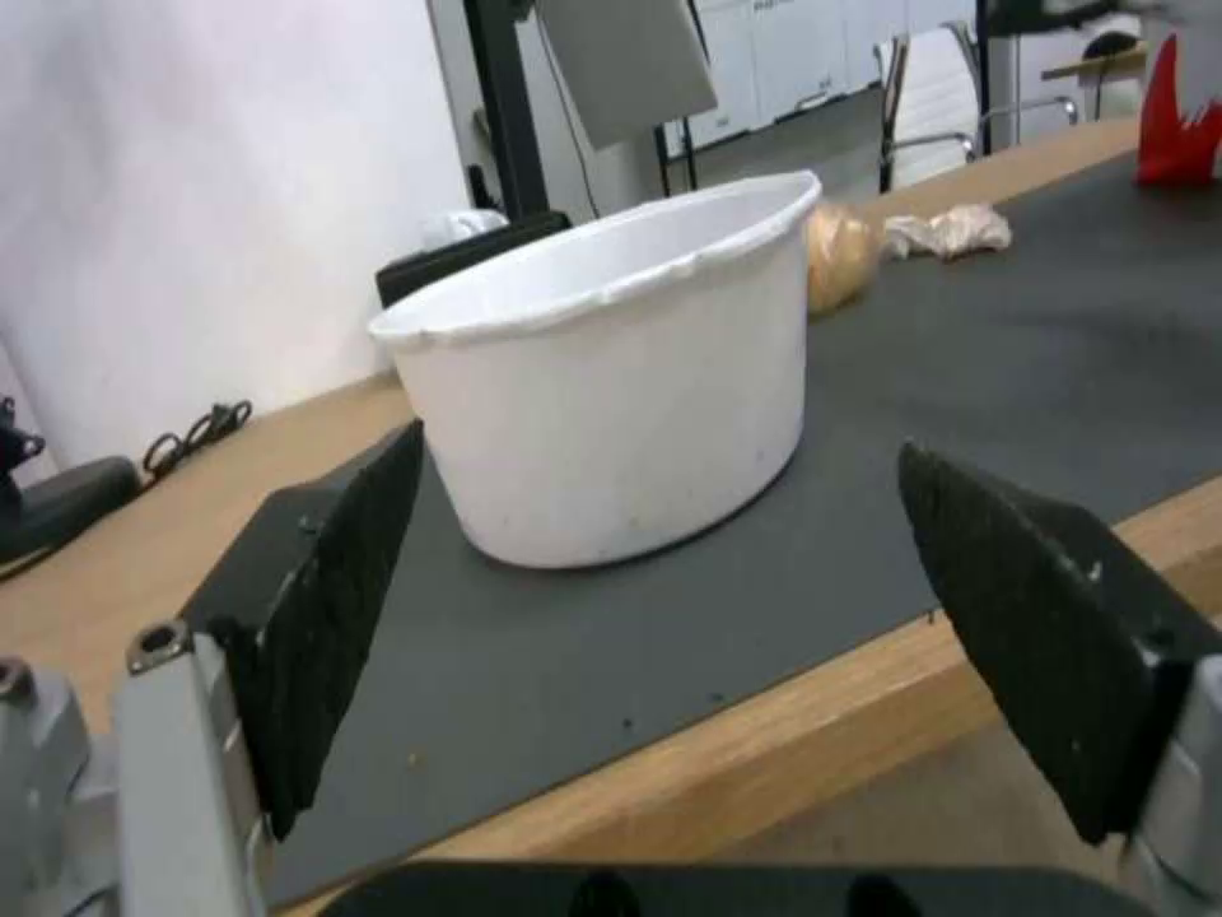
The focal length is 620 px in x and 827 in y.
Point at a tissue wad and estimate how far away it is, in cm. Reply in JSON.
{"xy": [950, 233], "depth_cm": 50.1}
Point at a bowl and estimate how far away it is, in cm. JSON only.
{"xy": [612, 368], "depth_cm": 23.3}
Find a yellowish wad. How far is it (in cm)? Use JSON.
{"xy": [839, 255], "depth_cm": 45.6}
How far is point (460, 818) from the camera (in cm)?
19.3
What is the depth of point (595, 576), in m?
0.275
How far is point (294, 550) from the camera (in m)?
0.089
